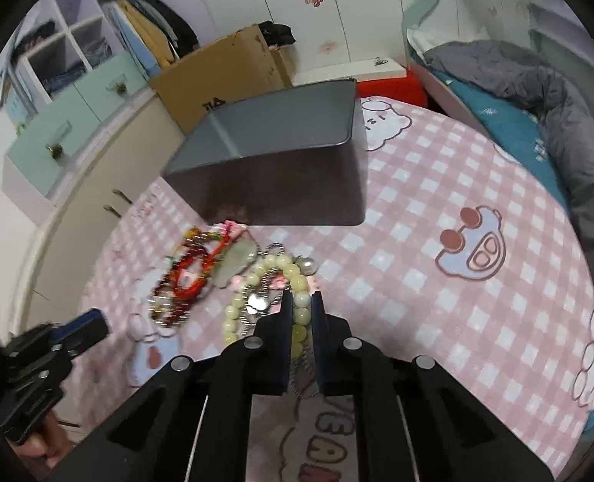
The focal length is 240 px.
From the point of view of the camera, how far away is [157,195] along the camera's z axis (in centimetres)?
27.7

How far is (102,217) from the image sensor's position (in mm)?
552

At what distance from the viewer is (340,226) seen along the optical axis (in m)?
0.163

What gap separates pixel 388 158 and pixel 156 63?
1178mm

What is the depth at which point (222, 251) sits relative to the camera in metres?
0.172

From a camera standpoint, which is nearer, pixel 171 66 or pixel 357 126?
pixel 357 126

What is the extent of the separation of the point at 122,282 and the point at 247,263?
0.172 metres

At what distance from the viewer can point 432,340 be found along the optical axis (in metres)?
0.105

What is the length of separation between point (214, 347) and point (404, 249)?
0.141 metres

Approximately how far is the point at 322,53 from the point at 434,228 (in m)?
1.519

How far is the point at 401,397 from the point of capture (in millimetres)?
65

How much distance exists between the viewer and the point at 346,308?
13.2 cm

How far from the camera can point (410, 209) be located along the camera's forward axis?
0.497 feet

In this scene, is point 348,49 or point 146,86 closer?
point 146,86

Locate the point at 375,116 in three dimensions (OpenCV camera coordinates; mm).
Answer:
(81, -128, 211)

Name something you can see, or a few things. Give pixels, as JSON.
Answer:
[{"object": "pale green bead bracelet", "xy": [301, 296]}]

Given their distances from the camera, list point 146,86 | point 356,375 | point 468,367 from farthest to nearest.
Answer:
point 146,86, point 468,367, point 356,375

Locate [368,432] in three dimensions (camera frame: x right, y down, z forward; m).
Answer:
(0.017, 0.047, 0.041)
